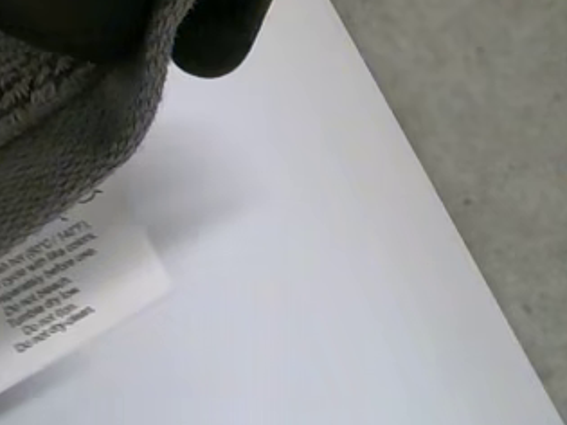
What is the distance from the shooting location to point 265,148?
380 millimetres

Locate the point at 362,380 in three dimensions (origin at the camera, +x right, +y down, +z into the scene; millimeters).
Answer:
(36, 79, 356)

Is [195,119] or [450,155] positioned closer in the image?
[195,119]

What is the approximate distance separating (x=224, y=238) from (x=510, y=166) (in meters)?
0.351

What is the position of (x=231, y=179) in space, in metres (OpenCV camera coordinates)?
(-0.025, -0.016, 0.337)

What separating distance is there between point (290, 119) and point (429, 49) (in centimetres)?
21.7

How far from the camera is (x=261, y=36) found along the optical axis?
0.443 meters

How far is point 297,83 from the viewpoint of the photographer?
45.9cm

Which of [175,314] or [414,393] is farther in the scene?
[414,393]

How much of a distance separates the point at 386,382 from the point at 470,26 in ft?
1.056

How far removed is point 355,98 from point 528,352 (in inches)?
9.97

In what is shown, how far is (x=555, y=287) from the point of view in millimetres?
595

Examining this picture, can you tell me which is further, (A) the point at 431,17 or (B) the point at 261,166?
(A) the point at 431,17

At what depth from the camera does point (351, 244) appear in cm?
41.7

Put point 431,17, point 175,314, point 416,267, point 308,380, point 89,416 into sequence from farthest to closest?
point 431,17
point 416,267
point 308,380
point 175,314
point 89,416

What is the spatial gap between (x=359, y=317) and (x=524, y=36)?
0.983ft

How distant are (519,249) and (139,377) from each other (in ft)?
1.435

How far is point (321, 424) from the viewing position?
12.14 inches

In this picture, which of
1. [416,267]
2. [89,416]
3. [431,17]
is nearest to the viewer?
[89,416]

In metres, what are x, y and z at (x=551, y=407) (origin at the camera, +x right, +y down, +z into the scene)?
(0.209, 0.152, 0.606)

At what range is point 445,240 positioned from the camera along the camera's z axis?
0.570 meters

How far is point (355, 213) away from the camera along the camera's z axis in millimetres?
442

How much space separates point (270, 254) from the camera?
335 millimetres
